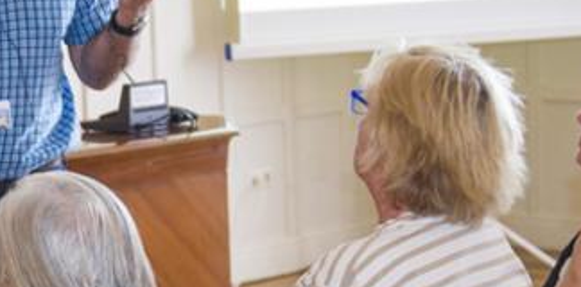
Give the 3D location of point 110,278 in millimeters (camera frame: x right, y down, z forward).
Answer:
(-250, 187, 2053)

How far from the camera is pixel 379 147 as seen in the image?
2051mm

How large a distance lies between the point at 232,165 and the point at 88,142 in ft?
5.86

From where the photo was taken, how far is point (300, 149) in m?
6.04

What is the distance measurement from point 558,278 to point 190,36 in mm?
3336

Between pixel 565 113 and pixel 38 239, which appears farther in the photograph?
pixel 565 113

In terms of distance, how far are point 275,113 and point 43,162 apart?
287 cm

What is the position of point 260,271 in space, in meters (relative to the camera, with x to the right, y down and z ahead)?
(-0.12, 0.52, 5.98)

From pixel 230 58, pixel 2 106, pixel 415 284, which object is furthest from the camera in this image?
pixel 230 58

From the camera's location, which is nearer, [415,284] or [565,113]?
[415,284]

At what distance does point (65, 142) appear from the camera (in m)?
3.18

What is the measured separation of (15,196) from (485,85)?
684 millimetres

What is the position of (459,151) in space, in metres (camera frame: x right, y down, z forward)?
(0.23, 0.01, 2.01)

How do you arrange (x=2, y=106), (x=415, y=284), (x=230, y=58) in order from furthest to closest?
1. (x=230, y=58)
2. (x=2, y=106)
3. (x=415, y=284)

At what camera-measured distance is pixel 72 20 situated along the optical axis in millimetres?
3181

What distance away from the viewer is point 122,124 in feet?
14.0

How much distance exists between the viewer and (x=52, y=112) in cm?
309

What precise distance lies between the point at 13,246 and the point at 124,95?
2230 millimetres

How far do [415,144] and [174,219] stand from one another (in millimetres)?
2258

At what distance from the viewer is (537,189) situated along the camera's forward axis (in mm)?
6381

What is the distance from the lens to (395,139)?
2036 mm

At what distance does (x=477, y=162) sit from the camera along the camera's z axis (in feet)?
6.59
